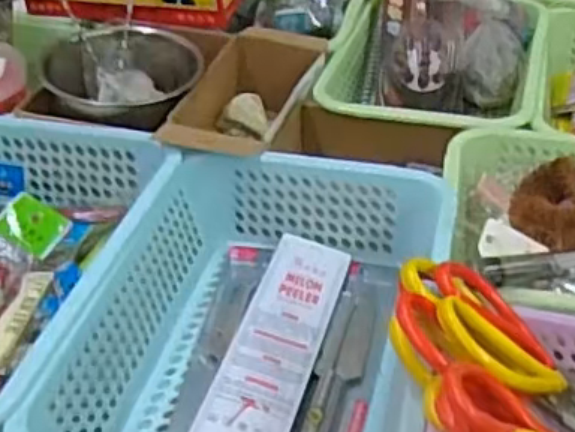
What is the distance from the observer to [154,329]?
684mm

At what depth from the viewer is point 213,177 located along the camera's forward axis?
2.497 feet

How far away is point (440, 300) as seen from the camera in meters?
0.52

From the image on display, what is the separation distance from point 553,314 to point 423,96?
1.297ft

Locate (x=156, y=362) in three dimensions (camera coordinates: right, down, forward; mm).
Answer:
(-101, 114, 665)

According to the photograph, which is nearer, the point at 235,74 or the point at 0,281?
the point at 0,281

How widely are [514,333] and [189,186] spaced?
12.53 inches

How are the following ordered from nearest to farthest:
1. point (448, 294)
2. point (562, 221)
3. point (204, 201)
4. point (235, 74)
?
point (448, 294) → point (562, 221) → point (204, 201) → point (235, 74)

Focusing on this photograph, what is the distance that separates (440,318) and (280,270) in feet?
0.74

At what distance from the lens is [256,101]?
2.907ft

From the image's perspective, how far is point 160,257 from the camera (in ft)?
2.32

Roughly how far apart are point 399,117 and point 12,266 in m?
0.38

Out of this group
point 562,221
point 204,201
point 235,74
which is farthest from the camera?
point 235,74

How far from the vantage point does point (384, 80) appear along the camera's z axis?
94.8 cm

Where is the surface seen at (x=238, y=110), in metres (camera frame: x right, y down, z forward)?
(-0.050, -0.109, 0.871)

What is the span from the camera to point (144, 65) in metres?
0.96

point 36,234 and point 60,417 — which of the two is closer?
point 60,417

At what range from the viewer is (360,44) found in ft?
3.22

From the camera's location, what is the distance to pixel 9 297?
2.234 feet

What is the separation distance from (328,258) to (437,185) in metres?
0.12

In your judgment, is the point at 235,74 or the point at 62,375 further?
the point at 235,74

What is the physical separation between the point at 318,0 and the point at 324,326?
47.3 centimetres

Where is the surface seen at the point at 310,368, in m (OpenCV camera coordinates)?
(0.018, 0.116, 0.643)
